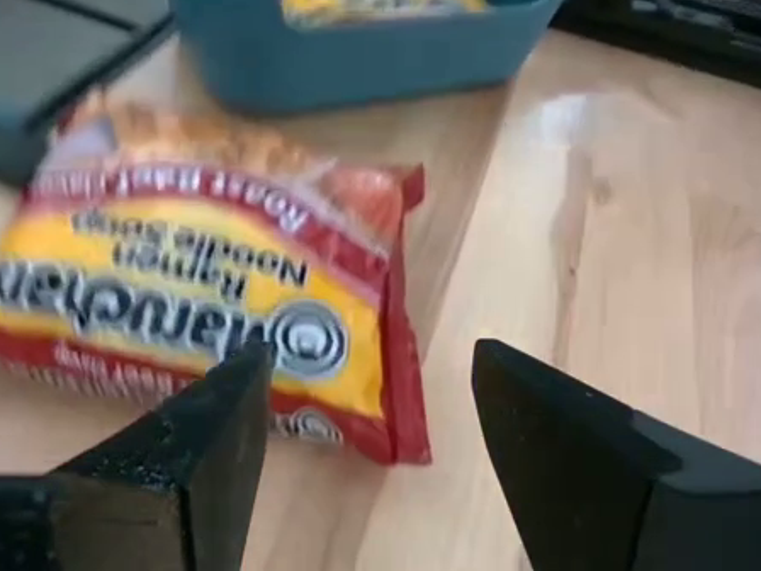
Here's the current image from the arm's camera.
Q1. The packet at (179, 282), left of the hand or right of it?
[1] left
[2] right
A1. [1]

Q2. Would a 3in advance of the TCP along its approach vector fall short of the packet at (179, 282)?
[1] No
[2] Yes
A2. [1]

